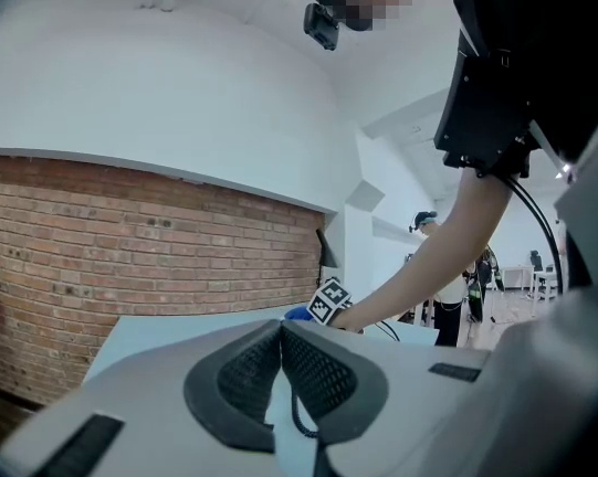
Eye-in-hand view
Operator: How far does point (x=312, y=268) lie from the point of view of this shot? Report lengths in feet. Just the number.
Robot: 4.0
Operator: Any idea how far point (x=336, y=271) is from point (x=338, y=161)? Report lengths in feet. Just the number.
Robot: 2.8
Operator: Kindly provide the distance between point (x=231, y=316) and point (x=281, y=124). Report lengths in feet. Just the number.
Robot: 3.8
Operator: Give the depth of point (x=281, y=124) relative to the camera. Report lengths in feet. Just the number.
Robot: 3.1
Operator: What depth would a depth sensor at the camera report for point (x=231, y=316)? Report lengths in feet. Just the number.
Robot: 2.5
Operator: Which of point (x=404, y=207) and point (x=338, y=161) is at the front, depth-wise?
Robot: point (x=338, y=161)
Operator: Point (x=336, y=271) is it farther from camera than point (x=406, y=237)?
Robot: no
